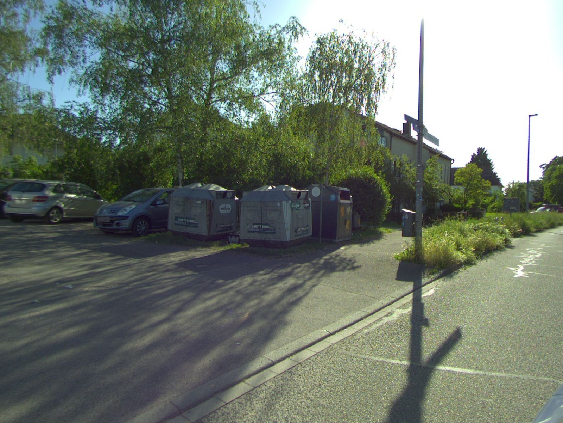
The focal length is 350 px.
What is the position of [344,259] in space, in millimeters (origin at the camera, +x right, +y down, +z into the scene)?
(1472, 1069, 8071)

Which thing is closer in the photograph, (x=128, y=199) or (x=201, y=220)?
(x=201, y=220)

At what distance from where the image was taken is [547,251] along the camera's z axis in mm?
11432

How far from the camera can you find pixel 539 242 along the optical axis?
14342 millimetres

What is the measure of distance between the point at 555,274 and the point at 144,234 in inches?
406

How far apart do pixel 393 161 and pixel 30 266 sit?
91.7 ft

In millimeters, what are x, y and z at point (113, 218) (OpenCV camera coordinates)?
(-4697, 183, 9966)

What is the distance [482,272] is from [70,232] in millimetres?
10871

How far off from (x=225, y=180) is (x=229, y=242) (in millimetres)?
4942

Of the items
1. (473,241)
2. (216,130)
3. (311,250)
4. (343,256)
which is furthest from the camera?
(216,130)

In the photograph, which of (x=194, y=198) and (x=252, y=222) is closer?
(x=252, y=222)

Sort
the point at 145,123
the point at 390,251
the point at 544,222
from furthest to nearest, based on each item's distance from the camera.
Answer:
the point at 544,222 > the point at 145,123 > the point at 390,251

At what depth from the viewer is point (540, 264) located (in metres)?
8.69

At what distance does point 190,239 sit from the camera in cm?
965

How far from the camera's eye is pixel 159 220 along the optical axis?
10.8 meters

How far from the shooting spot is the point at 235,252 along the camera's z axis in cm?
842

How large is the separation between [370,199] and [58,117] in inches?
511

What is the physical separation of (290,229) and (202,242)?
8.15 feet

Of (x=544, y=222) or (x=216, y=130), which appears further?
(x=544, y=222)

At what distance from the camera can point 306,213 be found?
9293 mm

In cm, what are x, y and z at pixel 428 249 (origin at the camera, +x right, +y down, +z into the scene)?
(356, 87, 836)

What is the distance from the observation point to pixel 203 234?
9.83 metres

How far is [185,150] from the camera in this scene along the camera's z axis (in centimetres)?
1591
